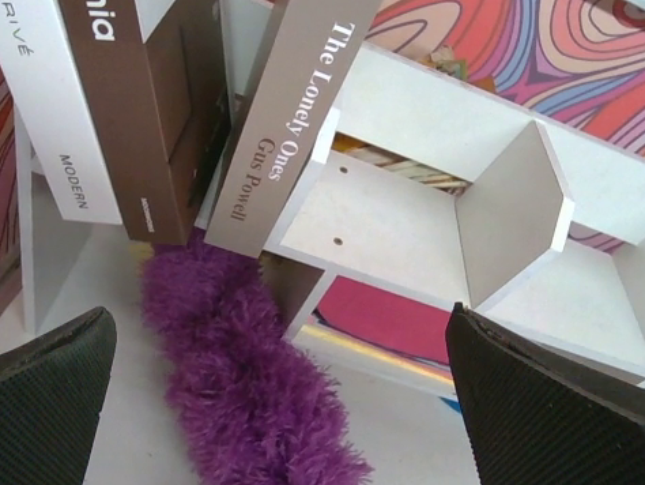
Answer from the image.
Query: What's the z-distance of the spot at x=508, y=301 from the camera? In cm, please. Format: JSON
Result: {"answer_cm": 47.8}
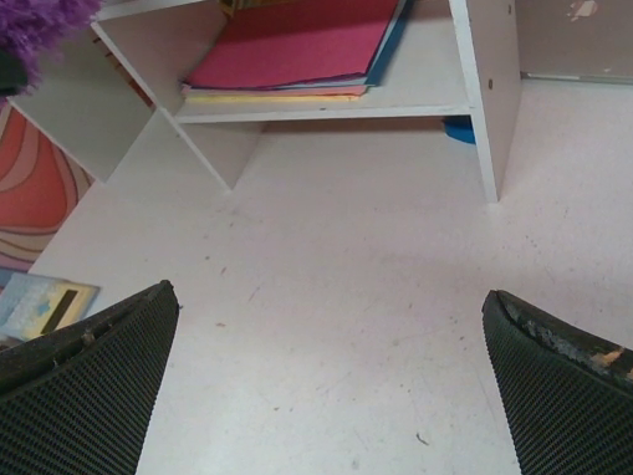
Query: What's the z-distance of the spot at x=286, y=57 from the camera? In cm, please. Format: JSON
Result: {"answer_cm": 48.1}
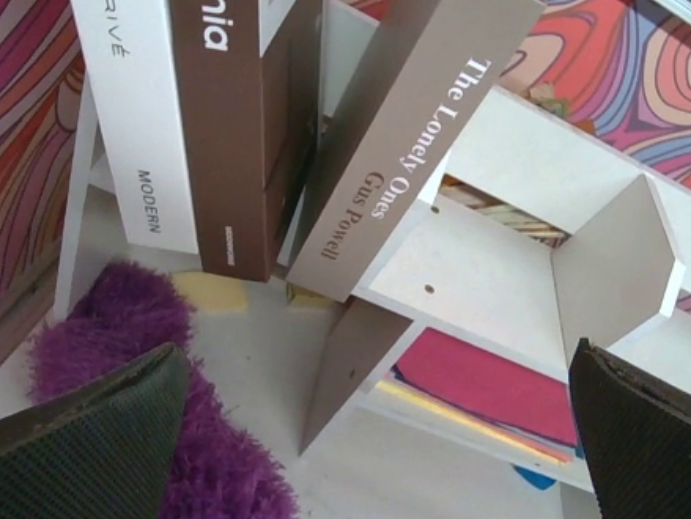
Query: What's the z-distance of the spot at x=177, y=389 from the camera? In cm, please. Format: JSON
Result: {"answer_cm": 14.3}
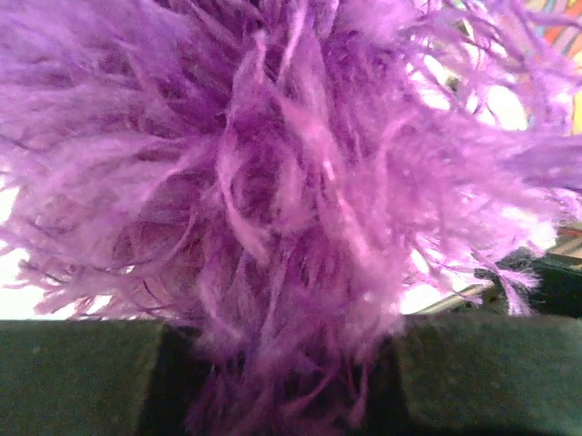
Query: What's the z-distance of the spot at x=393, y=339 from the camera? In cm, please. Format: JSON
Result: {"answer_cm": 4.2}
